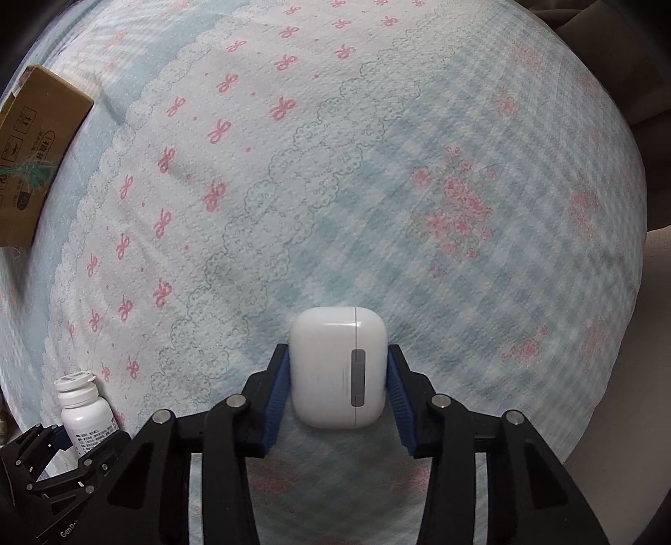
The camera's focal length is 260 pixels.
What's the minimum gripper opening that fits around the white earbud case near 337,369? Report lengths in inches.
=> roughly 1.6 in
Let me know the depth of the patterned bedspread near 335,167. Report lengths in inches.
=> roughly 4.6 in
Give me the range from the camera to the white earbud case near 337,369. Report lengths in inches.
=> roughly 4.0 in
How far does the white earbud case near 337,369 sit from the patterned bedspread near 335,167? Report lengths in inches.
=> roughly 3.7 in
